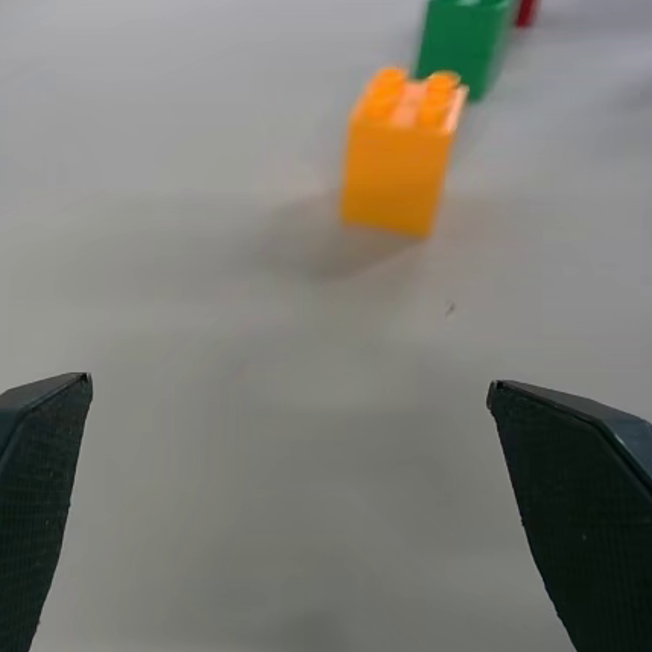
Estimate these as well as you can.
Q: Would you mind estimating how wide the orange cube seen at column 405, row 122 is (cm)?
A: 3.1 cm
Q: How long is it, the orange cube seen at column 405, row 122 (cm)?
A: 5.1 cm
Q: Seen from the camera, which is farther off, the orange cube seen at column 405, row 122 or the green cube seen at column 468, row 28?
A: the green cube
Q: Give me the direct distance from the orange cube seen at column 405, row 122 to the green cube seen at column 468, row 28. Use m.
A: 0.100 m
